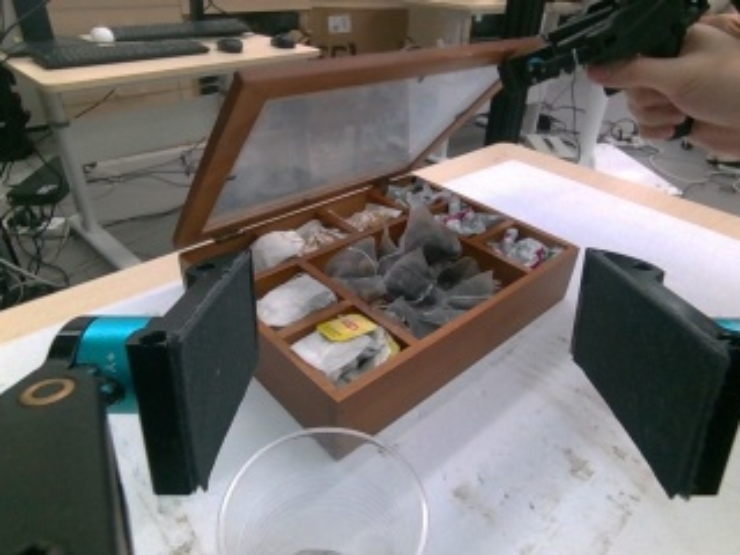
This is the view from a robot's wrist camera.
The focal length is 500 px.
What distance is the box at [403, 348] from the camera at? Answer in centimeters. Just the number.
31.2
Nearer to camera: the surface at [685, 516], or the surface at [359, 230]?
surface at [685, 516]
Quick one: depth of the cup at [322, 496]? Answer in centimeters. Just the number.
21.1
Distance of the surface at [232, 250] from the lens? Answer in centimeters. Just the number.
40.1
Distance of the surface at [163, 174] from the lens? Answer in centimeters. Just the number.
232.5
